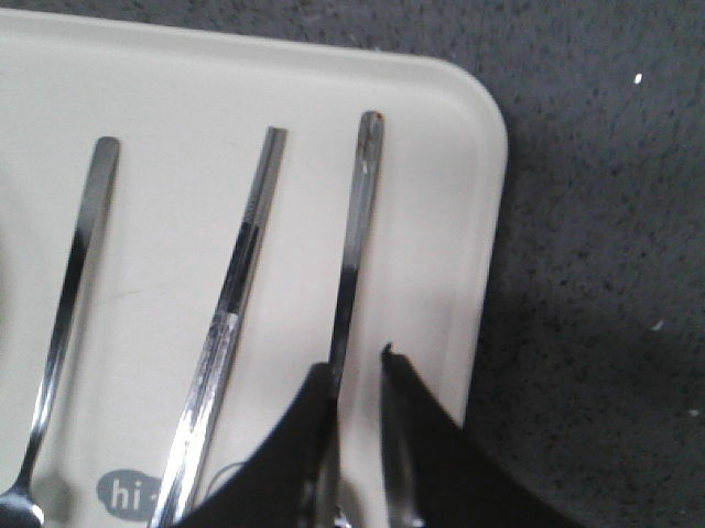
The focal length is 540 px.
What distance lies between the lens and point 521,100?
0.213m

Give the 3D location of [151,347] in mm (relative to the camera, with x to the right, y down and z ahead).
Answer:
(-77, 37, 212)

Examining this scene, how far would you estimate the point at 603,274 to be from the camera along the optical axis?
0.201 metres

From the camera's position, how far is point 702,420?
0.625ft

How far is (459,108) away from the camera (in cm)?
20.7

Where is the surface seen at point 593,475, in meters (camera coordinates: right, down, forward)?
(0.085, 0.079, 0.192)

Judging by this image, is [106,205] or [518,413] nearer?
[518,413]

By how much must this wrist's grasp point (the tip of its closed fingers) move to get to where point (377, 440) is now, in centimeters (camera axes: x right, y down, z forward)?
(0.7, 3.8, 8.3)

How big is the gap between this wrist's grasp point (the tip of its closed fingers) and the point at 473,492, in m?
0.051

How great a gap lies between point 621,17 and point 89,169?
8.62 inches

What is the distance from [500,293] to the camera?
20.3 centimetres

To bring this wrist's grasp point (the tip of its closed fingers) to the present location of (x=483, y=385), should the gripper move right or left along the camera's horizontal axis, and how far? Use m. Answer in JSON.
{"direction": "right", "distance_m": 0.046}

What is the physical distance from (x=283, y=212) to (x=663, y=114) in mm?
149

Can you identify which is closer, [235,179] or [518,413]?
[518,413]

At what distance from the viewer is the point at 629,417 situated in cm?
19.3

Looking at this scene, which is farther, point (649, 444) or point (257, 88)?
point (257, 88)

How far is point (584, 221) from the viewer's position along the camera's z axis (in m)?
0.204

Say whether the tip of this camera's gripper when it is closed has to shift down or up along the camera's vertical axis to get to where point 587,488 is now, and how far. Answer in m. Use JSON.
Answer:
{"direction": "down", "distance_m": 0.051}

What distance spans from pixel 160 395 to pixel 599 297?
169mm

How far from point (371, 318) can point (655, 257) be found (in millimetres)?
106

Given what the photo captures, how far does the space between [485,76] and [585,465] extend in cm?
14.9

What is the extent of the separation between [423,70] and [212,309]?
4.80 inches

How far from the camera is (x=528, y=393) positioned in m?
0.197

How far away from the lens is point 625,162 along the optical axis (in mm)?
206

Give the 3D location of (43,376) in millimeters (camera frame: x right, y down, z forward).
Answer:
(-118, 48, 211)
